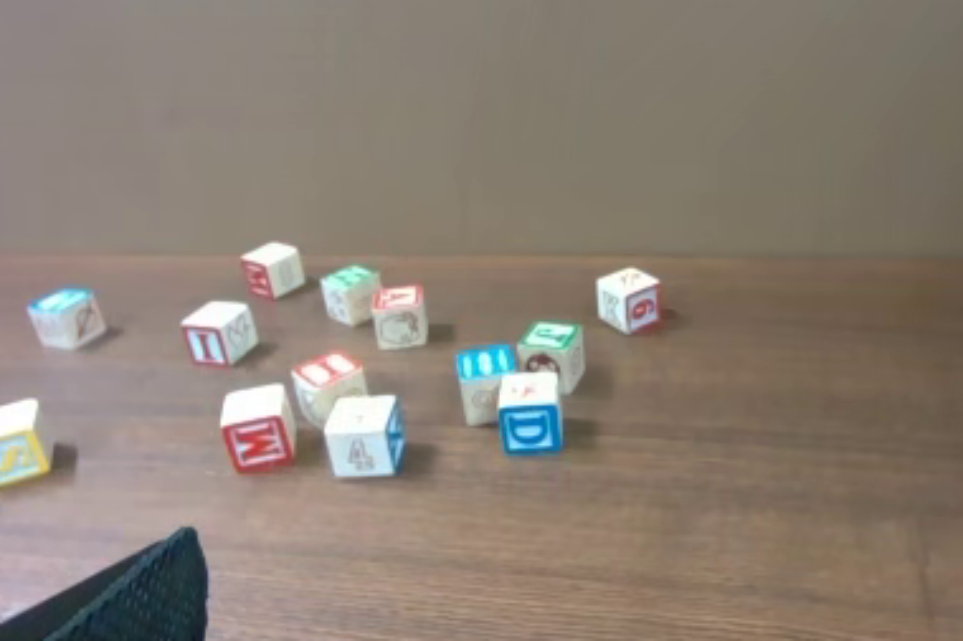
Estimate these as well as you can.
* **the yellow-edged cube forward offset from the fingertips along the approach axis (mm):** 272
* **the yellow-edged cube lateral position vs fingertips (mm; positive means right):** -307
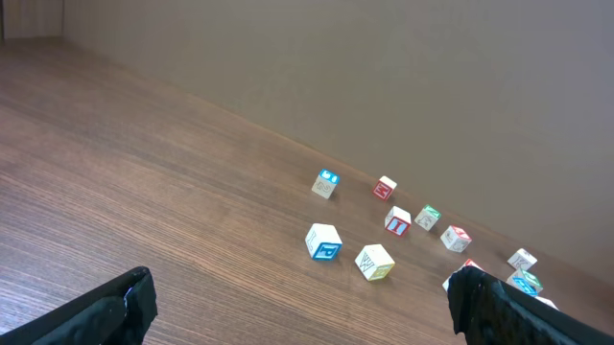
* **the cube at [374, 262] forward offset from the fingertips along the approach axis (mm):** 212
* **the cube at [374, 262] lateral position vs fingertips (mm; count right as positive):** 78
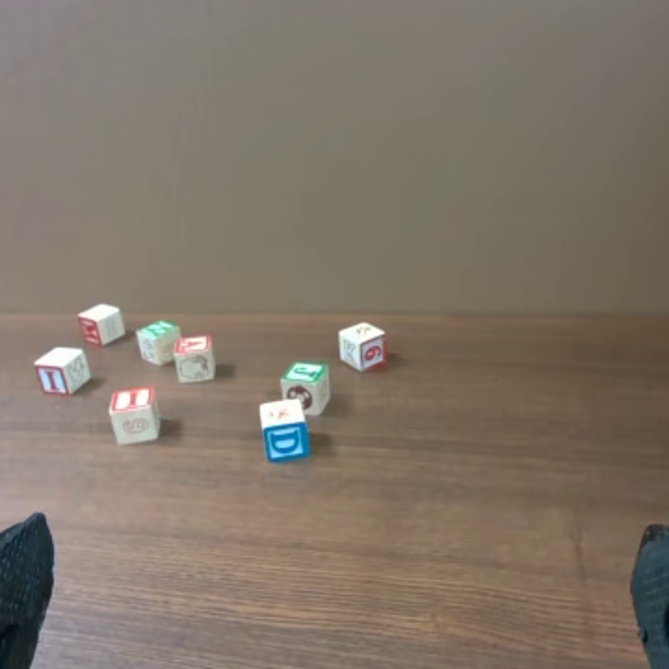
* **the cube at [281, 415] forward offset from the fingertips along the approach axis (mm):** 284
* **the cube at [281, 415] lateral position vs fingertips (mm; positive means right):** -45
